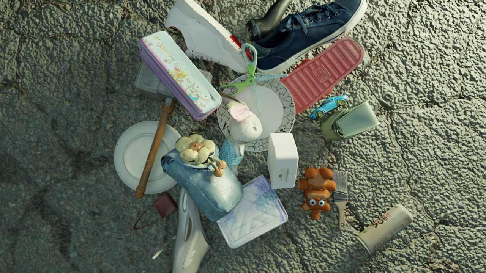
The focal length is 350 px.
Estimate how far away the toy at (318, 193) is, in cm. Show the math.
Edges: (313, 167), (313, 219)
True size across the line of sight ≈ 12.5 cm
Size in pixels = 219 − 167 = 52 px
Distance from the camera = focal length × true size ÷ size in pixels = 350 × 12.5 ÷ 52 = 84.1 cm
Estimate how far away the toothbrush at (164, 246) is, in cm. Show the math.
Edges: (152, 258), (176, 235)
True size across the line of sight ≈ 7.4 cm
Size in pixels = √((176 − 152)² + (258 − 235)²) = 33 px
Distance from the camera = focal length × true size ÷ size in pixels = 350 × 7.4 ÷ 33 = 78.5 cm
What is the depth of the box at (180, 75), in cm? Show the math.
Edges: (146, 35), (211, 113)
True size across the line of sight ≈ 22.0 cm
Size in pixels = √((211 − 146)² + (113 − 35)²) = 102 px
Distance from the camera = focal length × true size ÷ size in pixels = 350 × 22.0 ÷ 102 = 75.5 cm
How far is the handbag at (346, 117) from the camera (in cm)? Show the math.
Edges: (322, 133), (373, 111)
True size across the line of sight ≈ 13.0 cm
Size in pixels = √((373 − 322)² + (133 − 111)²) = 56 px
Distance from the camera = focal length × true size ÷ size in pixels = 350 × 13.0 ÷ 56 = 81.2 cm
